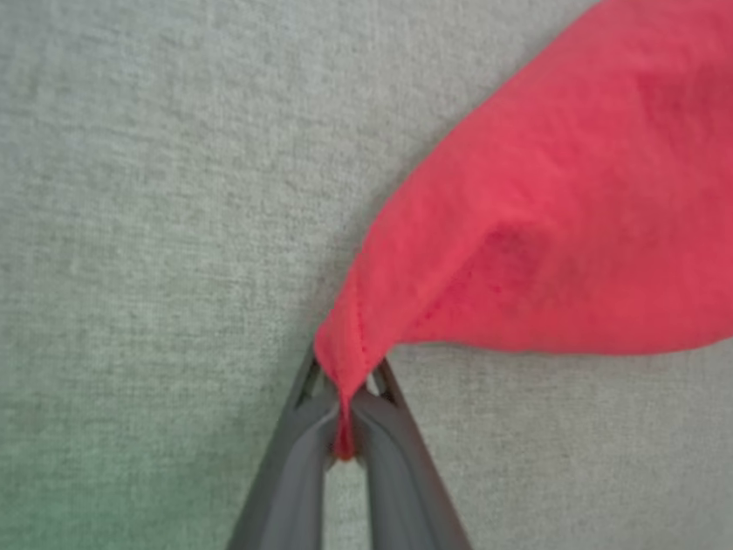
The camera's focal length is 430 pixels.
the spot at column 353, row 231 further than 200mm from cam No.
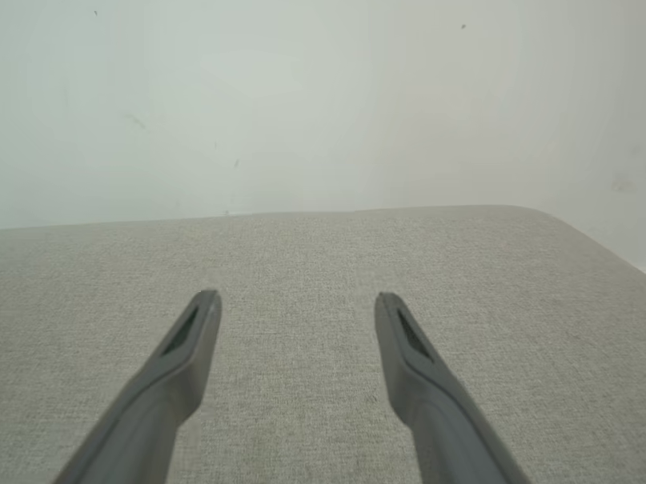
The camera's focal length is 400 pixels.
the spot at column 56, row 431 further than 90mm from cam Yes.
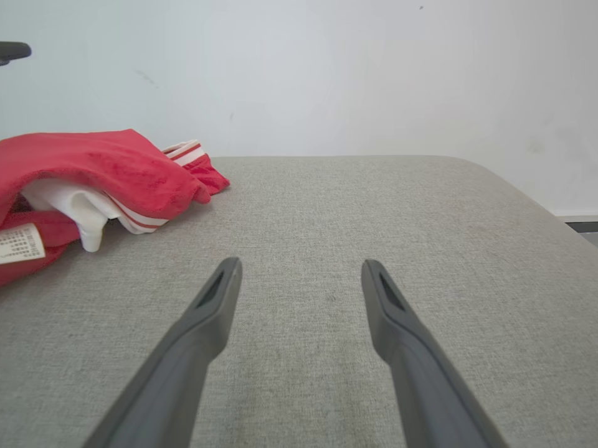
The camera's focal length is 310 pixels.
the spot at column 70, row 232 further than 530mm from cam No.
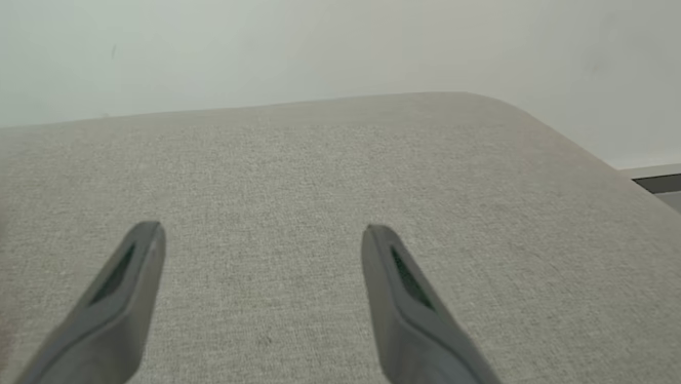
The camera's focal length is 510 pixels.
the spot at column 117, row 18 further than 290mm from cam Yes.
